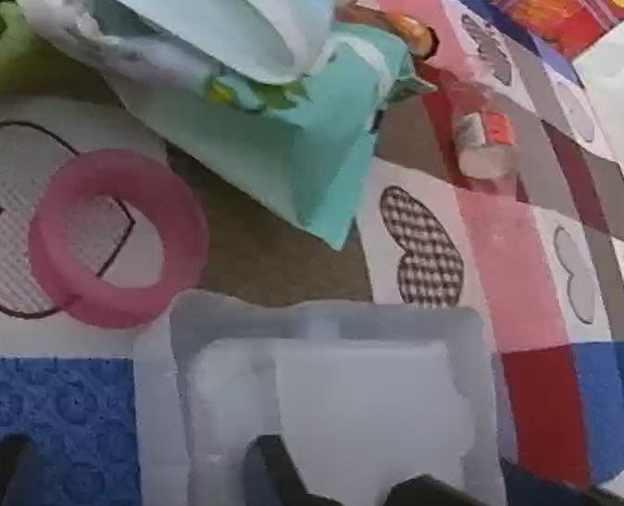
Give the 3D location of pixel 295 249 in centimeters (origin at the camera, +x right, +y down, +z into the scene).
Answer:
(-0.5, -0.1, 18.5)

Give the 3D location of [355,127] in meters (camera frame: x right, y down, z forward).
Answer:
(0.012, -0.032, 0.146)

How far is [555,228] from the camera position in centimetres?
32.4

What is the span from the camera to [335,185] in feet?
0.513

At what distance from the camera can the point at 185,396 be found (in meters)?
0.117

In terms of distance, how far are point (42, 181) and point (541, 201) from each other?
282 millimetres

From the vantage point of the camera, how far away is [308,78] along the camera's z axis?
0.426 feet

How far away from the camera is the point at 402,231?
0.223 m

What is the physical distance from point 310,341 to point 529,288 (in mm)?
176

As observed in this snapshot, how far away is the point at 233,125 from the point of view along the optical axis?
135 mm

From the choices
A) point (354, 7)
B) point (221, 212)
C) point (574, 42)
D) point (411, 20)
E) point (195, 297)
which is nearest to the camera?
point (195, 297)

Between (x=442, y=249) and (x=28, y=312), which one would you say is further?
(x=442, y=249)

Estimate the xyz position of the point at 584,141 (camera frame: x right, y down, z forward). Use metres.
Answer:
(0.238, -0.096, 0.439)

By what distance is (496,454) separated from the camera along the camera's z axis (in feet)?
0.552

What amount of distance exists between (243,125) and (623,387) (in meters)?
0.319

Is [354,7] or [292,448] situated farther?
[354,7]

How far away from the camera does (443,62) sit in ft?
1.026

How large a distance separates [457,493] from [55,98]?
15.4 centimetres

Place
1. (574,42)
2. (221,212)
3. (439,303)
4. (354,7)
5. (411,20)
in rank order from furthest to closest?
(574,42) → (411,20) → (354,7) → (439,303) → (221,212)

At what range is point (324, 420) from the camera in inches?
5.23

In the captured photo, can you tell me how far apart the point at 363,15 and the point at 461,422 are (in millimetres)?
182

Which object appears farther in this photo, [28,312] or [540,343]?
[540,343]
